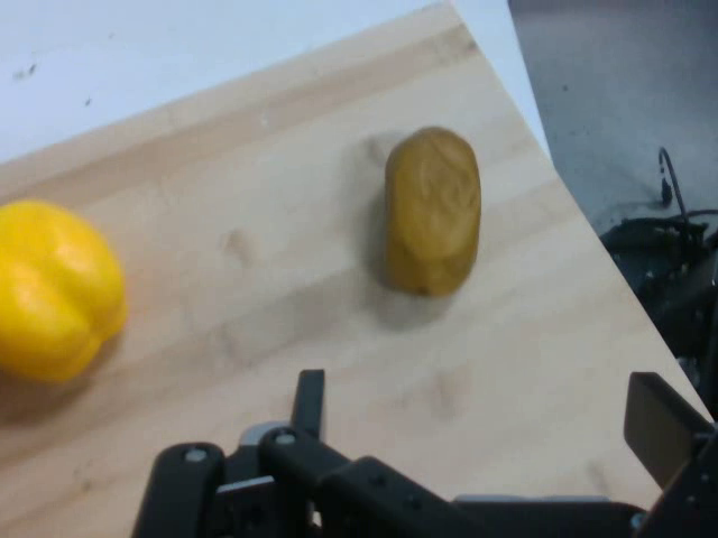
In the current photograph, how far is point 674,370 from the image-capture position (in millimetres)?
365

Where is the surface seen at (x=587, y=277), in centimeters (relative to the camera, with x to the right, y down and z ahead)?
(12.6, 0.5, 37.9)

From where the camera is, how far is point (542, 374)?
36.0 centimetres

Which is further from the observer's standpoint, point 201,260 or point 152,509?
point 201,260

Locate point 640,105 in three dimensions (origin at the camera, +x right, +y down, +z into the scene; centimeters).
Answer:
(43.5, -25.3, 106.3)

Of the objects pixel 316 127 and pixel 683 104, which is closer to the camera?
pixel 316 127

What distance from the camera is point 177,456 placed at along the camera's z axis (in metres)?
0.120

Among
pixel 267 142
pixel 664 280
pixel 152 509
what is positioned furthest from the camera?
pixel 664 280

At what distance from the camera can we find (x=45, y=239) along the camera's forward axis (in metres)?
0.298

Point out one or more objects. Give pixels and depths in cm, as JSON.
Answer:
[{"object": "yellow bell pepper", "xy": [52, 291], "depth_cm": 29.4}, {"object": "brown potato", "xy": [433, 210], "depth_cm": 32.7}, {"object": "wooden cutting board", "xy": [269, 279], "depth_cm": 37.0}]

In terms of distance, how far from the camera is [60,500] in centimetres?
32.9

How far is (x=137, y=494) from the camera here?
0.331 meters

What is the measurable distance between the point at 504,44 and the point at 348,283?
19.0 centimetres

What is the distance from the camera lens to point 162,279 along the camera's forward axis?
36.7cm

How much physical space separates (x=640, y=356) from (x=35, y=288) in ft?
0.982

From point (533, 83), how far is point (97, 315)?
0.906m

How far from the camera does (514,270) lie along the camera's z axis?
0.378 m

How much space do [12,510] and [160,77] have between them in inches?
9.92
